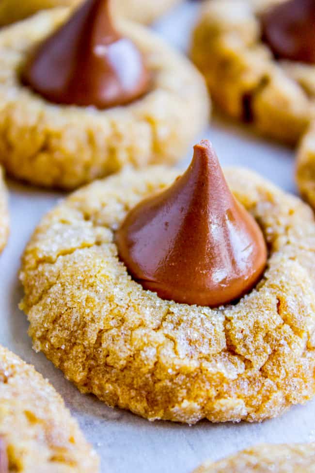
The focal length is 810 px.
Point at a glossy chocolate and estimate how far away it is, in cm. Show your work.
Pixel: (194, 239)
Edges: (194, 147), (213, 306)
Size in the image = √((213 − 194)² + (306 − 147)²) = 160 px
True size ≈ 2.3 cm
Depth = focal length × true size ÷ size in the image = 810 × 2.3 ÷ 160 = 11.6 cm
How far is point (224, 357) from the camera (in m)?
0.113
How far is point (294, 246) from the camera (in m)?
0.128
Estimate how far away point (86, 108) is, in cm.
14.5
